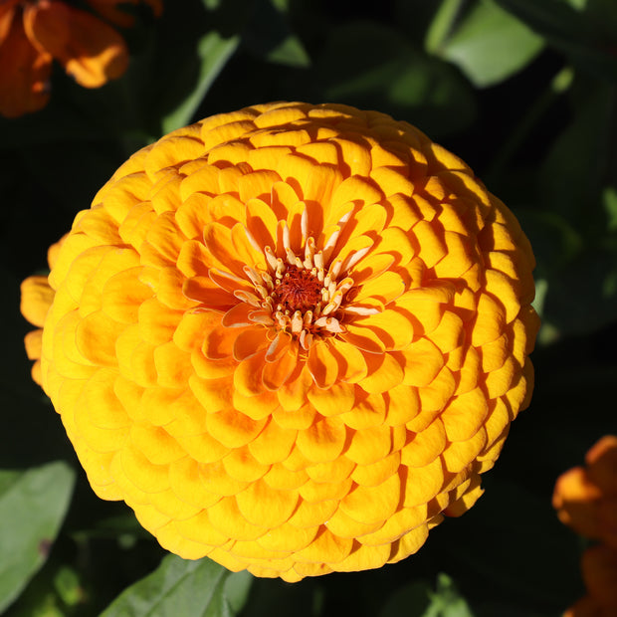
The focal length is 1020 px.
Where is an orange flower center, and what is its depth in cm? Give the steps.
Pixel: (300, 294)
Opposite edges: (264, 252), (341, 331)
Size in pixels = sqrt((341 - 264)^2 + (331 - 252)^2) = 110 px
Actual size: about 2.4 cm
Distance from the camera = focal length * actual size / size in pixels = 1020 * 2.4 / 110 = 22.3 cm
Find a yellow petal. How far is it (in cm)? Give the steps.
Pixel: (266, 505)
Opposite edges: (236, 501), (295, 509)
Size in pixels = sqrt((295 - 236)^2 + (509 - 501)^2) = 60 px
Actual size: about 1.1 cm
Distance from the camera = focal length * actual size / size in pixels = 1020 * 1.1 / 60 = 18.7 cm
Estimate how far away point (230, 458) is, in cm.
19.3
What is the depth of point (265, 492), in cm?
19.4
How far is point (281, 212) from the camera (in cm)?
21.1
